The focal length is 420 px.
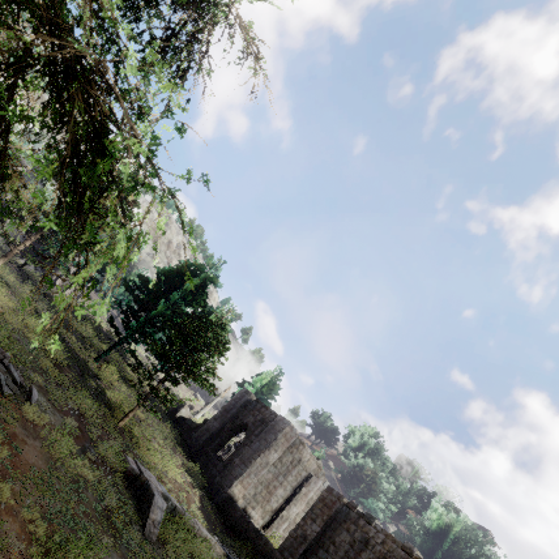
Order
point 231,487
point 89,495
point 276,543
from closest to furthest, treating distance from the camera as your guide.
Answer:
1. point 89,495
2. point 231,487
3. point 276,543

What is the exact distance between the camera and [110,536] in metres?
11.5

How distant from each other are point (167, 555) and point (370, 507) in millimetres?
72407

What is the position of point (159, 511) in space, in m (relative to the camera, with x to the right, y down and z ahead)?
(-4.46, 8.58, 14.56)

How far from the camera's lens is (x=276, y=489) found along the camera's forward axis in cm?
2771

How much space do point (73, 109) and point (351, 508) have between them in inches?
945

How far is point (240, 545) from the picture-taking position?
21233mm

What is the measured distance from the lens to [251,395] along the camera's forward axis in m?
30.7

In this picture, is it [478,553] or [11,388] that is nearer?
[11,388]

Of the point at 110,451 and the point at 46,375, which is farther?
the point at 46,375

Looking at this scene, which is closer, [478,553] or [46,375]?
[46,375]

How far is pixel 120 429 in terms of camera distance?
765 inches

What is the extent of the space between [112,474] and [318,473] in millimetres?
19140

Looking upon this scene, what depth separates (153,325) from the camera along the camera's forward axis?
94.3ft

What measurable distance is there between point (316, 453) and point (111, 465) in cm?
4279

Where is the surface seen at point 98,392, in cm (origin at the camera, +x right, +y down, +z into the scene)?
(-974, 609, 2100)

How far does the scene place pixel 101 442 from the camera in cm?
1517

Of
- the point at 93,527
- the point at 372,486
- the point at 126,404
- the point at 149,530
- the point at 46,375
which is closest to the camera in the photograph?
the point at 93,527

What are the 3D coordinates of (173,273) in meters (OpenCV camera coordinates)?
(-8.08, -0.34, 30.29)

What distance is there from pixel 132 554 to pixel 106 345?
27025 mm

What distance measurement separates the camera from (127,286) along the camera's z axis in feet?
95.4

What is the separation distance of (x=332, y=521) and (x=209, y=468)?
366 inches

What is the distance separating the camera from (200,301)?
3025 centimetres
